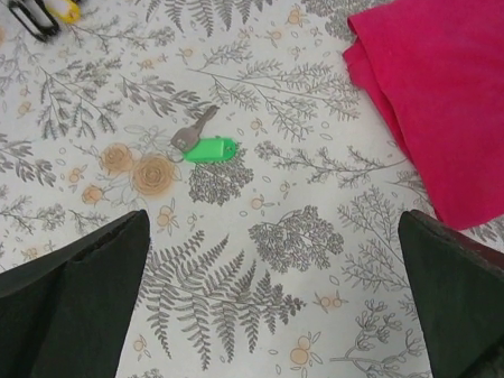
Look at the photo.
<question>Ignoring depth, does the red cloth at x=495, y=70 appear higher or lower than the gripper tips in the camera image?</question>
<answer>higher</answer>
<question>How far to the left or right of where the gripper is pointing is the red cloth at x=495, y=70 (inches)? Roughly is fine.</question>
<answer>7 inches right</answer>
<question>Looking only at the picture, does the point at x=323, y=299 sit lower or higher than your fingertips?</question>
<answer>lower</answer>
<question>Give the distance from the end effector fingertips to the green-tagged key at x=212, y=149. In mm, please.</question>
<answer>243 millimetres</answer>
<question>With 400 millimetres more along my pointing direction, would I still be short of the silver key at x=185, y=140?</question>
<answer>no</answer>
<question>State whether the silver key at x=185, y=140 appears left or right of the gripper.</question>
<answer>left</answer>
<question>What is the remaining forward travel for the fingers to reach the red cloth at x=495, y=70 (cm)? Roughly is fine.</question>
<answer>21 centimetres</answer>
